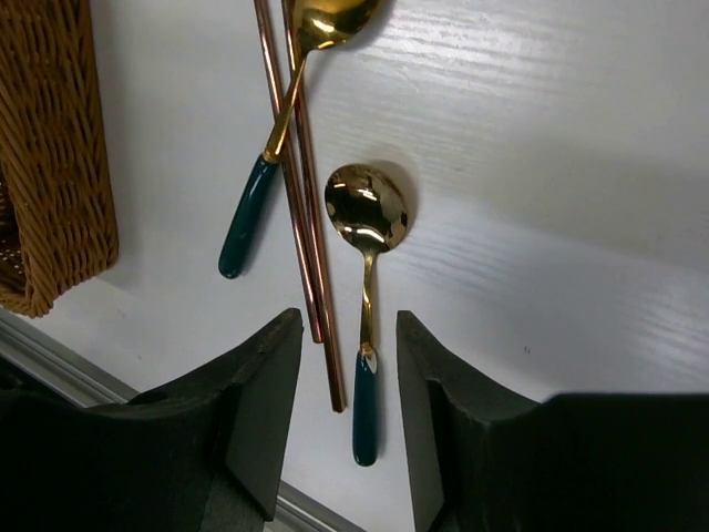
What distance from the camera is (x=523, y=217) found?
0.172 m

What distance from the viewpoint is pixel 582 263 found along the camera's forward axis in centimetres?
16.8

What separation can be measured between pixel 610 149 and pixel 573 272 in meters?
0.048

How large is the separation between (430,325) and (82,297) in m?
0.311

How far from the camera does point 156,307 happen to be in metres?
0.318

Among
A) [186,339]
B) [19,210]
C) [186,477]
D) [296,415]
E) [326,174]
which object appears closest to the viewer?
[186,477]

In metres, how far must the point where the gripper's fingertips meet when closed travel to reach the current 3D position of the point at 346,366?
0.109

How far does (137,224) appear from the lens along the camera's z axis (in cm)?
29.0

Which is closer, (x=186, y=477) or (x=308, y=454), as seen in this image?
(x=186, y=477)

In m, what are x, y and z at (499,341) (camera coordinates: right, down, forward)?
(0.062, 0.036, 0.199)

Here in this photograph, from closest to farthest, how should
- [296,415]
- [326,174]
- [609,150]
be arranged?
[609,150] → [326,174] → [296,415]

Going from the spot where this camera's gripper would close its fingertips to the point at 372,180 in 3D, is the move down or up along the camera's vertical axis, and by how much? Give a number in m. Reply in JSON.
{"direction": "up", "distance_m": 0.053}

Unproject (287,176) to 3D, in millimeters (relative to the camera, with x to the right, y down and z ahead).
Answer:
(-38, -42, 214)

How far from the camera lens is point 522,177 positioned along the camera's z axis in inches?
6.56

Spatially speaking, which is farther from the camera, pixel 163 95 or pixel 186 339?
pixel 186 339

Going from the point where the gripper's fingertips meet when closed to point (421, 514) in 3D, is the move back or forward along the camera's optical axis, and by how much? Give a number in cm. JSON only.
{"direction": "back", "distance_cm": 5.8}

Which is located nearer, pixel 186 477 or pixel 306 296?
pixel 186 477

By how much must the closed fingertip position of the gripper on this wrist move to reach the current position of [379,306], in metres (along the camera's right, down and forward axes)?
(0.014, 0.003, 0.073)

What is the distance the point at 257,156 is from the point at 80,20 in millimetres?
126

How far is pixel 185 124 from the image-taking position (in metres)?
0.236

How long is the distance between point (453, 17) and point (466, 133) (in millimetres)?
41

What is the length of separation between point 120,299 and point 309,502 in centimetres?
21.4

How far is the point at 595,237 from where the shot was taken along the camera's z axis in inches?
6.40

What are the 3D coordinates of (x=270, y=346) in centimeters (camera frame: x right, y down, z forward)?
(-2.3, 2.0, 10.6)

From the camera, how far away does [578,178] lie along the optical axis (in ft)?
0.517

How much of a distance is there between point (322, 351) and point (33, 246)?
174 mm

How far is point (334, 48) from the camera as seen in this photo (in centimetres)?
18.1
